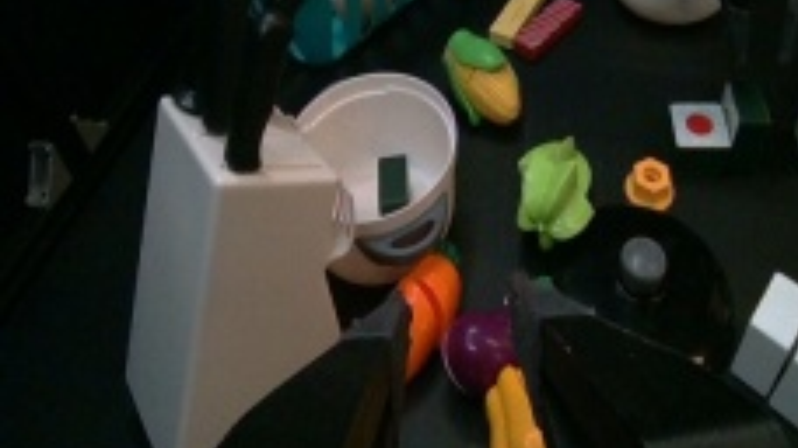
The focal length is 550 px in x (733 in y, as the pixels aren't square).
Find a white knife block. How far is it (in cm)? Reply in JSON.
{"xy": [232, 299], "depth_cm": 28.0}
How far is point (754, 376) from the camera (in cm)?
33.3
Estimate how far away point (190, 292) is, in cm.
27.7
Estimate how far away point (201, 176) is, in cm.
26.4
